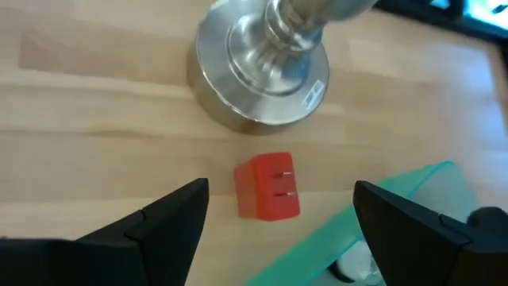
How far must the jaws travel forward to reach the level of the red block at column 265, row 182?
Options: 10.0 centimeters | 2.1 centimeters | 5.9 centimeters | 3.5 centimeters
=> 5.9 centimeters
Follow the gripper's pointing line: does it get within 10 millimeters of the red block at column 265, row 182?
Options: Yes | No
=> No
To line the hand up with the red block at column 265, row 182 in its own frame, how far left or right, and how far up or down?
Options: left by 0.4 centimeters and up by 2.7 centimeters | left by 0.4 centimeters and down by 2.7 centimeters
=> left by 0.4 centimeters and down by 2.7 centimeters
